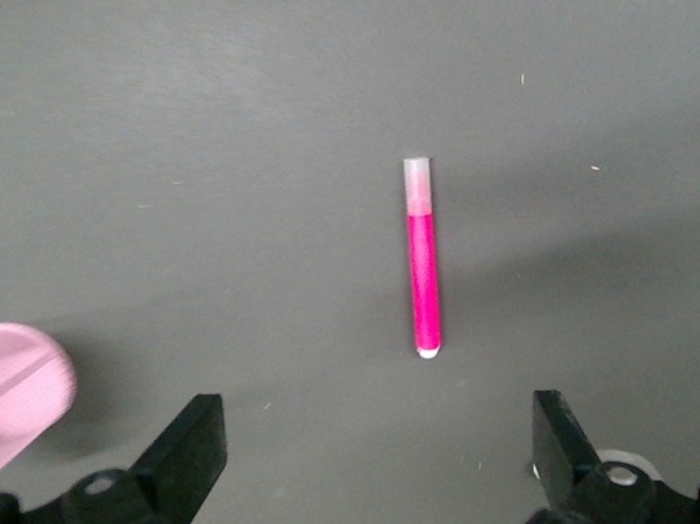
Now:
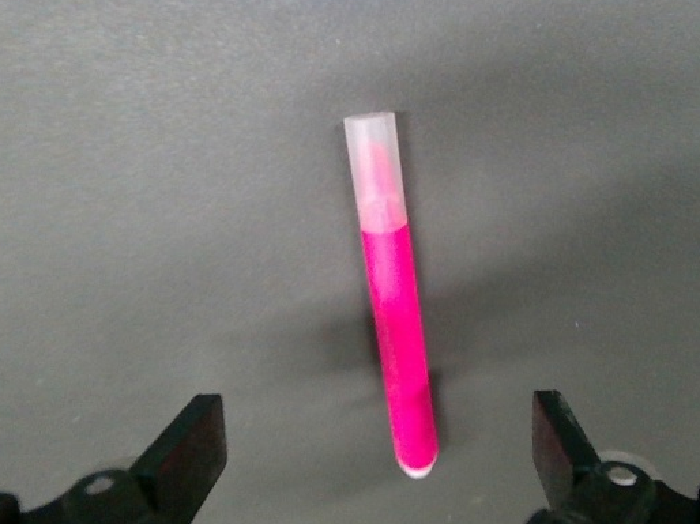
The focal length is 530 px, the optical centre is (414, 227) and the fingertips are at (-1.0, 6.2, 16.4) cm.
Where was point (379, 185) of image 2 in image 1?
[420, 192]
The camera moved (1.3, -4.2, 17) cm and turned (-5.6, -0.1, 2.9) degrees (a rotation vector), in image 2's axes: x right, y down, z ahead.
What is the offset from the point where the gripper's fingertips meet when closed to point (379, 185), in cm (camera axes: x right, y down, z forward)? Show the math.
Same point in image 1: (420, 192)
Lens distortion: small
With the camera's turn undone = (420, 192) rotated by (5.6, 0.1, -2.9) degrees = (418, 139)
Shift in y = 139 - 185 = -46 px
Pixels from centre = 139 - 227 = -88 px
Depth = (focal length * move down - pixels from centre * move ahead) / shift = (530 * (-4.2) - (-88) * 17) / (-46) = (-2226 - (-1496)) / (-46) = -730 / (-46) = 15.9 cm
Right of the camera = (x - centre x) * depth / focal length = (379 - 414) * 15.9 / 530 = -1.1 cm
Down from the camera = (y - centre y) * depth / focal length = (185 - 227) * 15.9 / 530 = -1.3 cm
From the fingertips = (right, down, depth) - fingertips = (-1.1, -1.3, 15.9) - (-1.0, 6.2, 16.4) = (-0.1, -7.5, -0.5) cm
Between the fingers? no
